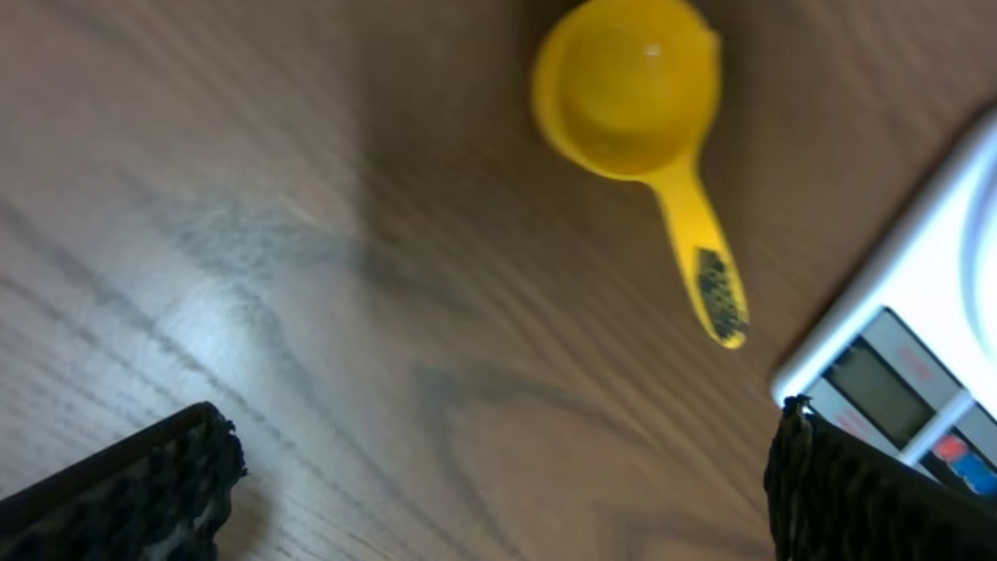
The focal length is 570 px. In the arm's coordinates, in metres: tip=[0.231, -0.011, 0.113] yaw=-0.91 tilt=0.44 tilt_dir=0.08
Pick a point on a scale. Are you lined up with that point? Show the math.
Scale: at (926, 365)
Going straight down, the gripper lands at: (423, 304)
Gap right in the image ≈ 0.218 m
Gap up in the image ≈ -0.033 m
Image right, in the arm's axes = (cos(yaw), sin(yaw)) = (cos(-0.91), sin(-0.91)) = (0.614, -0.790)
Image up, in the arm's axes = (-sin(yaw), cos(yaw)) = (0.790, 0.614)
Move = gap right × image right + gap up × image up = 0.218 × (0.614, -0.790) + (-0.033) × (0.790, 0.614) = (0.108, -0.192) m
Goal = tip + move = (0.231, -0.011) + (0.108, -0.192) = (0.339, -0.203) m
Distance to move = √(0.108² + (-0.192)²) = 0.220 m
Lined up (within 0.02 m)? 0.220 ≥ 0.02, so no
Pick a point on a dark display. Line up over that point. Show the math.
Dark display: at (862, 377)
Going straight down, the gripper lands at: (423, 304)
Gap right in the image ≈ 0.187 m
Gap up in the image ≈ -0.036 m
Image right, in the arm's axes = (cos(yaw), sin(yaw)) = (cos(-0.91), sin(-0.91)) = (0.614, -0.790)
Image up, in the arm's axes = (-sin(yaw), cos(yaw)) = (0.790, 0.614)
Move = gap right × image right + gap up × image up = 0.187 × (0.614, -0.790) + (-0.036) × (0.790, 0.614) = (0.086, -0.170) m
Goal = tip + move = (0.231, -0.011) + (0.086, -0.170) = (0.317, -0.181) m
Distance to move = √(0.086² + (-0.170)²) = 0.191 m
Lined up to begin with (within 0.02 m)? 0.191 ≥ 0.02, so no
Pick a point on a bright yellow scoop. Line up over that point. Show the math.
Bright yellow scoop: at (626, 69)
Going straight down, the gripper lands at: (423, 304)
Gap right in the image ≈ 0.075 m
Gap up in the image ≈ 0.089 m
Image right, in the arm's axes = (cos(yaw), sin(yaw)) = (cos(-0.91), sin(-0.91)) = (0.614, -0.790)
Image up, in the arm's axes = (-sin(yaw), cos(yaw)) = (0.790, 0.614)
Move = gap right × image right + gap up × image up = 0.075 × (0.614, -0.790) + 0.089 × (0.790, 0.614) = (0.116, -0.005) m
Goal = tip + move = (0.231, -0.011) + (0.116, -0.005) = (0.347, -0.016) m
Distance to move = √(0.116² + (-0.005)²) = 0.116 m
Lined up to begin with (within 0.02 m)? 0.116 ≥ 0.02, so no
